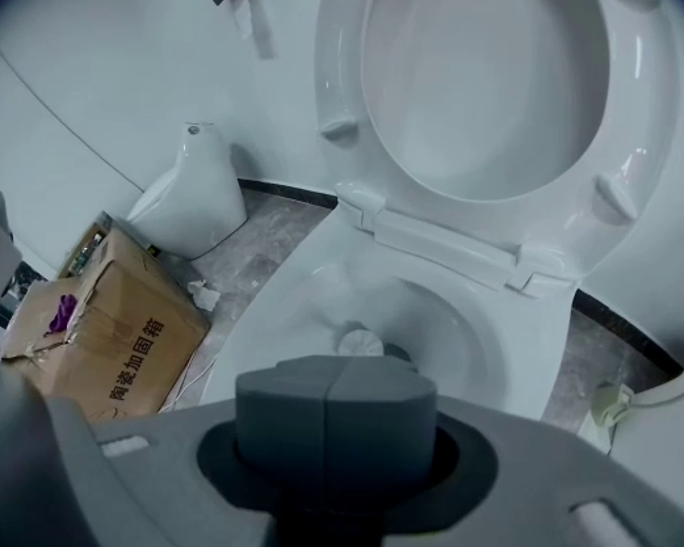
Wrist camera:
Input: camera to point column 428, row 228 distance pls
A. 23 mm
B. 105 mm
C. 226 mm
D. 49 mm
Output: C. 226 mm
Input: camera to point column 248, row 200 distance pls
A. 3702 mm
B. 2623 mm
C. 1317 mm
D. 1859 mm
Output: C. 1317 mm
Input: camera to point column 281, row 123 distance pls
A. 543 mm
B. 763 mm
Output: B. 763 mm
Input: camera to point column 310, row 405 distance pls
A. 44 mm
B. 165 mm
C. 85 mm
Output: A. 44 mm
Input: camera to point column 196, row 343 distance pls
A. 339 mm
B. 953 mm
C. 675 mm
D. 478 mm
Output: C. 675 mm
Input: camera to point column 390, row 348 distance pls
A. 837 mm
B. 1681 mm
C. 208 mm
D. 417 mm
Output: D. 417 mm
